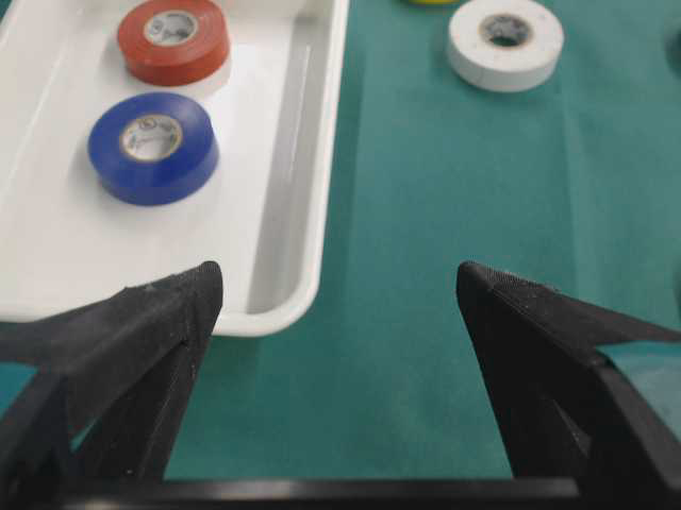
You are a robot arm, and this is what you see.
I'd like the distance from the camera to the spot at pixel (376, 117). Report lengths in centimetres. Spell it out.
Forty-four centimetres
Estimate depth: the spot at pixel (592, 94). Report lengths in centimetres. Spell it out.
Forty-five centimetres
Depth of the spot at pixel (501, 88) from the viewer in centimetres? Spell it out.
Forty-five centimetres
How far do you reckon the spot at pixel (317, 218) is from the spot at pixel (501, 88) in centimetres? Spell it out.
Eighteen centimetres
